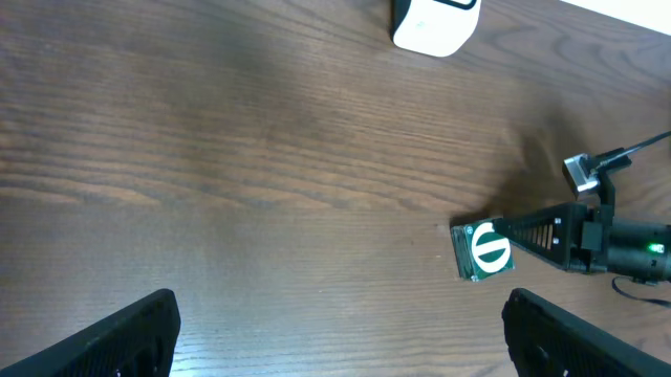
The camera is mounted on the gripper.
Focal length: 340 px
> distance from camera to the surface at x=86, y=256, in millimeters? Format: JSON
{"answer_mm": 276}
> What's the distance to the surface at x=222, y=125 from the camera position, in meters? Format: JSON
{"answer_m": 0.331}
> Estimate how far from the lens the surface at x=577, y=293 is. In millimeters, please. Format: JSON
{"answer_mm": 456}
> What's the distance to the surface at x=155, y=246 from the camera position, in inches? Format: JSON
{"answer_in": 11.6}
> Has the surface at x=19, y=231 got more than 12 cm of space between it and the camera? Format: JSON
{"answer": true}
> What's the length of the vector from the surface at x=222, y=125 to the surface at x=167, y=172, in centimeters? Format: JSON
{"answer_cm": 6.8}
